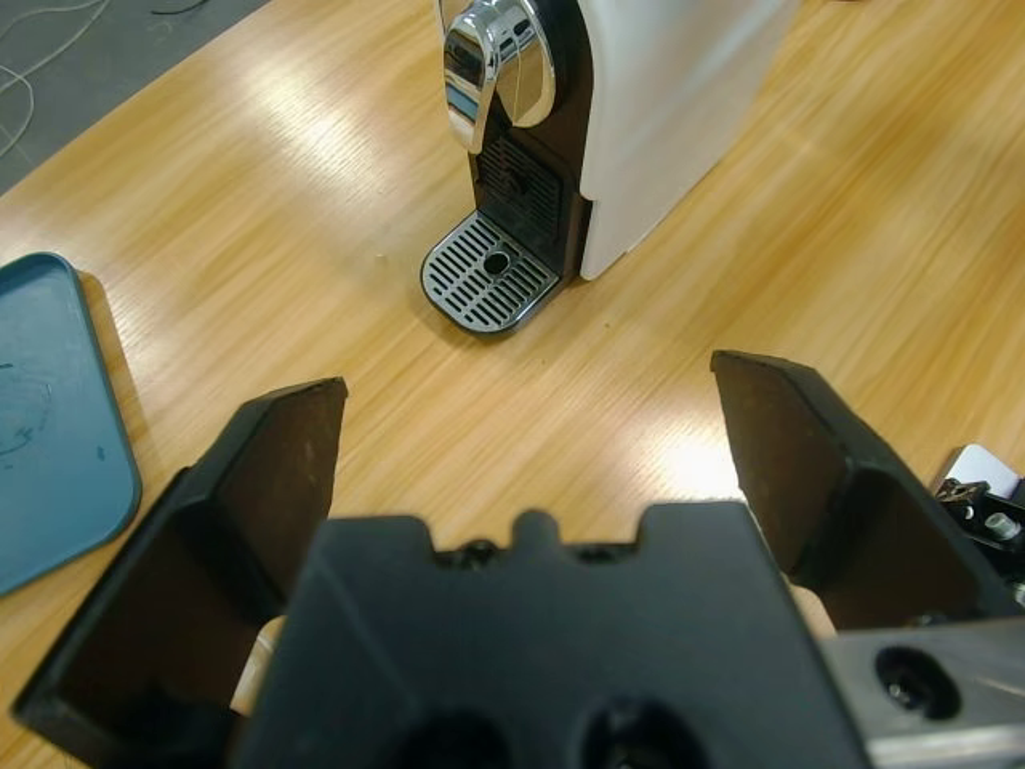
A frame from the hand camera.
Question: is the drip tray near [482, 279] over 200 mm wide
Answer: nope

